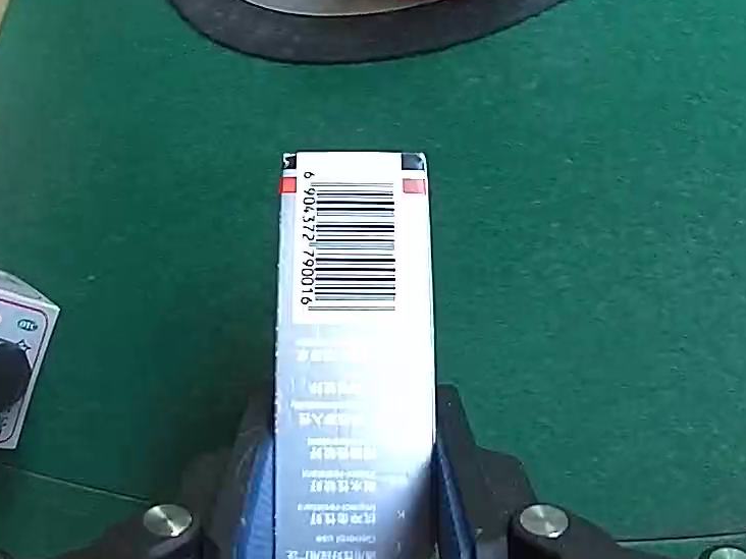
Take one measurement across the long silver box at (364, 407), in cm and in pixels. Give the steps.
True size ≈ 2.7 cm
Endpoints: (274, 407), (436, 407)
Apparent size = 436 - 274 = 162 px
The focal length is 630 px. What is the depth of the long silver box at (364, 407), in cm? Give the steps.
Depth = focal length * true size / apparent size = 630 * 2.7 / 162 = 10.5 cm
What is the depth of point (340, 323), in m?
0.107
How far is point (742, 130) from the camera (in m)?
0.154
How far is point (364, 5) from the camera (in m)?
0.212
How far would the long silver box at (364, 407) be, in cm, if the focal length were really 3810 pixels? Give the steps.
Depth = focal length * true size / apparent size = 3810 * 2.7 / 162 = 63.5 cm
